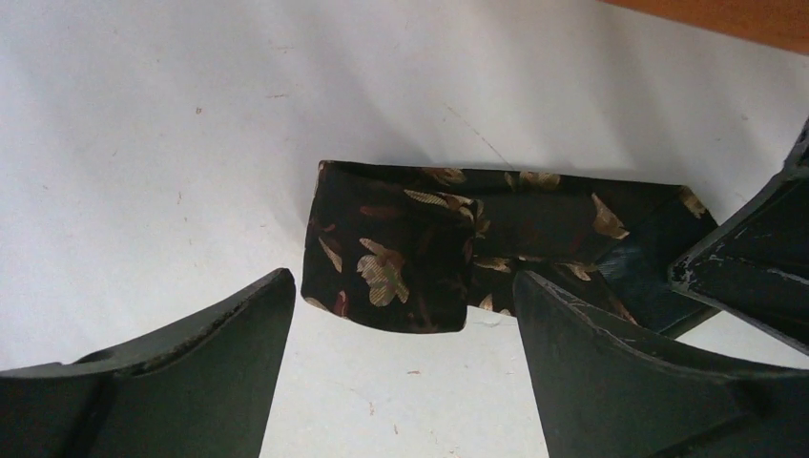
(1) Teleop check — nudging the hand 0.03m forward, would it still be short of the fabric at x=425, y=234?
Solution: Nope
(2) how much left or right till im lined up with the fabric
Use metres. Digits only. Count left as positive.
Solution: -0.010
